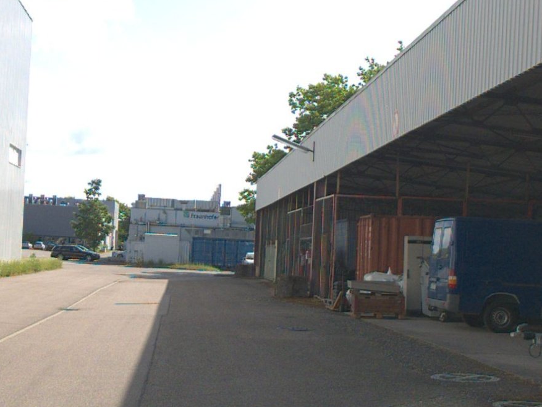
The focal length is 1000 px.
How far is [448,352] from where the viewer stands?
15970 mm

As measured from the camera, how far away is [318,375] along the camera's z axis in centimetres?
1261

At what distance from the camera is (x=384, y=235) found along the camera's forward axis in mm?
28727

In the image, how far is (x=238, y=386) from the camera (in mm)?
11331

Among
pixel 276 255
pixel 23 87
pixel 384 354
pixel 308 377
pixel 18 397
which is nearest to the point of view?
pixel 18 397

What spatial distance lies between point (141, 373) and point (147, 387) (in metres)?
1.10

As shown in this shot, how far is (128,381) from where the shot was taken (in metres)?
11.5

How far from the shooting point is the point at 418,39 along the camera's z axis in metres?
20.5

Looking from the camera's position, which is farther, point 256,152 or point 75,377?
point 256,152

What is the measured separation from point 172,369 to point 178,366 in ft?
1.31

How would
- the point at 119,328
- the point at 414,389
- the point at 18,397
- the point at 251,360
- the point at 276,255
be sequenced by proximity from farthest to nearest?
the point at 276,255
the point at 119,328
the point at 251,360
the point at 414,389
the point at 18,397

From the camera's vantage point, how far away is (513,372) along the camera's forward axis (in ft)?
44.6

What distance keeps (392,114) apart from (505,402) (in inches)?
491

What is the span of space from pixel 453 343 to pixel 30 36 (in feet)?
155

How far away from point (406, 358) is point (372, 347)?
5.49 feet

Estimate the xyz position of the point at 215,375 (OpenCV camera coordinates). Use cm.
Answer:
(-67, 202, 1222)

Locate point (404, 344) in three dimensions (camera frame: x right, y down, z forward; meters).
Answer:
(2.28, 2.31, 17.40)

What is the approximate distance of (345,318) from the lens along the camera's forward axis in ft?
78.3

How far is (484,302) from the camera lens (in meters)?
21.2

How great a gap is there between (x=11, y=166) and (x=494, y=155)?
96.4ft

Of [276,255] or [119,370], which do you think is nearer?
[119,370]

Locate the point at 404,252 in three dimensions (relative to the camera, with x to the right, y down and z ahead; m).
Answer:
(3.74, 1.34, 28.76)

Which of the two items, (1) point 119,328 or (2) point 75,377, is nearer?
(2) point 75,377
